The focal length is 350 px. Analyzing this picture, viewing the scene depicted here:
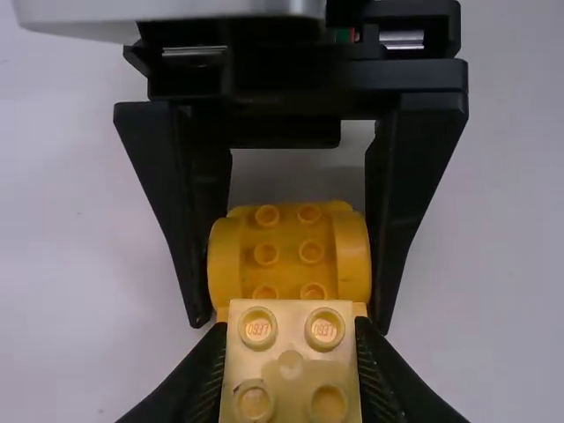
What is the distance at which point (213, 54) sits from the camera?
103 mm

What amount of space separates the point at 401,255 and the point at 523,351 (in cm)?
6.4

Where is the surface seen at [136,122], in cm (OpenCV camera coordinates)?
(-4.6, -2.7, 10.2)

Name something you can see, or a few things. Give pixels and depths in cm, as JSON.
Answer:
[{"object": "pale yellow four-stud block", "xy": [290, 363], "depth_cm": 8.1}]

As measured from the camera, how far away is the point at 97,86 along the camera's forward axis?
0.217 m

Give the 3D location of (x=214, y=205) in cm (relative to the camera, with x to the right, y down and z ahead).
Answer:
(-3.0, -0.4, 13.7)

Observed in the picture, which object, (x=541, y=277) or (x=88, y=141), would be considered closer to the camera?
(x=541, y=277)

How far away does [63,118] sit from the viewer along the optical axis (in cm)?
20.4

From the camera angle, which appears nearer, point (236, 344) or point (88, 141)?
point (236, 344)

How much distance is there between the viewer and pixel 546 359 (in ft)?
0.403

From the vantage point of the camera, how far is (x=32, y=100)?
214 millimetres

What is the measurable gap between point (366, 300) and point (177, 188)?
73 millimetres

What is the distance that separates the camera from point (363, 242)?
4.61 inches

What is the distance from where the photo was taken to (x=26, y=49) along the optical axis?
0.243 m

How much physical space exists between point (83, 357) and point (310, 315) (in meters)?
0.102

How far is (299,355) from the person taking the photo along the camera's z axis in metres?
0.082

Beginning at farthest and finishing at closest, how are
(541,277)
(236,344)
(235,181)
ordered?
1. (235,181)
2. (541,277)
3. (236,344)

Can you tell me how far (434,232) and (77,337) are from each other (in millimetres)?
155
